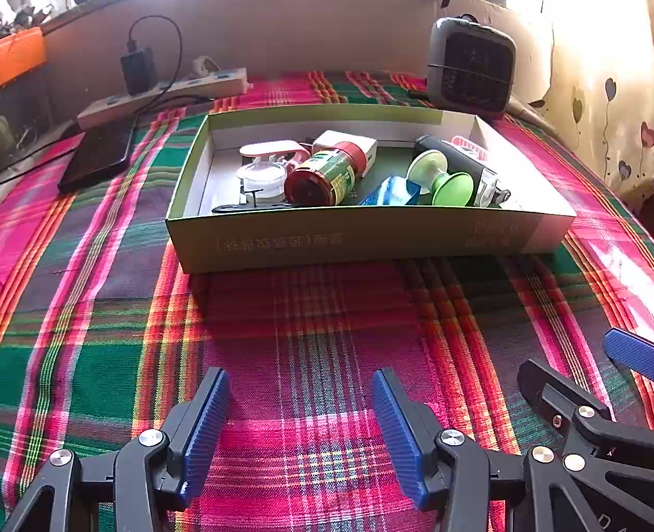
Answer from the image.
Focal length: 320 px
1. Does the point at (494, 526) lie farther from the camera than the point at (482, 344)?
Nope.
2. Work out whether the point at (172, 402) or the point at (360, 254) is the more distant one.
The point at (360, 254).
3. Find the depth of the point at (70, 113). (in centimeters)
About 40.3 cm.
